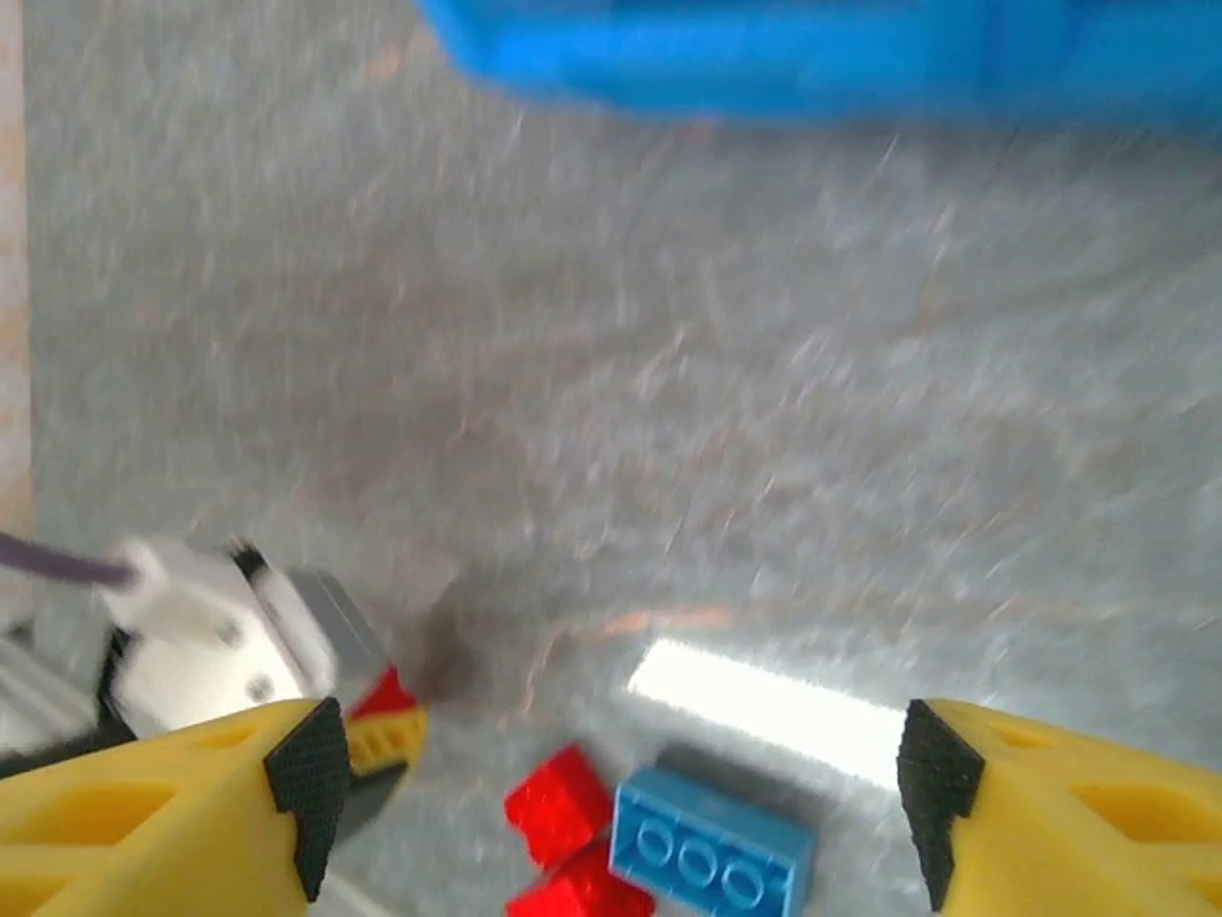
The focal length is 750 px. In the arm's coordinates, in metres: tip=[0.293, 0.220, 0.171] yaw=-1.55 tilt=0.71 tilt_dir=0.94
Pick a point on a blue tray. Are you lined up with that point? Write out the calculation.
Blue tray: pixel (722, 58)
Where the gripper would land if lowered straight down: (912, 549)
Gap right in the image ≈ -0.032 m
Gap up in the image ≈ 0.127 m
Image right, in the arm's axes = (cos(yaw), sin(yaw)) = (cos(-1.55), sin(-1.55)) = (0.021, -1.000)
Image up, in the arm's axes = (-sin(yaw), cos(yaw)) = (1.000, 0.021)
Move = gap right * image right + gap up * image up = -0.032 * (0.021, -1.000) + 0.127 * (1.000, 0.021) = (0.126, 0.035) m
New position = tip + move = (0.293, 0.220) + (0.126, 0.035) = (0.419, 0.255) m
Length of the move = sqrt(0.126^2 + 0.035^2) = 0.131 m
Lined up (within 0.02 m)? 0.131 >= 0.02, so no
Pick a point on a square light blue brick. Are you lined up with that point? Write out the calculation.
Square light blue brick: pixel (694, 845)
Where the gripper would land if lowered straight down: (912, 549)
Gap right in the image ≈ -0.061 m
Gap up in the image ≈ -0.101 m
Image right, in the arm's axes = (cos(yaw), sin(yaw)) = (cos(-1.55), sin(-1.55)) = (0.021, -1.000)
Image up, in the arm's axes = (-sin(yaw), cos(yaw)) = (1.000, 0.021)
Move = gap right * image right + gap up * image up = -0.061 * (0.021, -1.000) + (-0.101) * (1.000, 0.021) = (-0.102, 0.059) m
New position = tip + move = (0.293, 0.220) + (-0.102, 0.059) = (0.191, 0.279) m
Length of the move = sqrt((-0.102)^2 + 0.059^2) = 0.118 m
Lined up (within 0.02 m)? 0.118 >= 0.02, so no
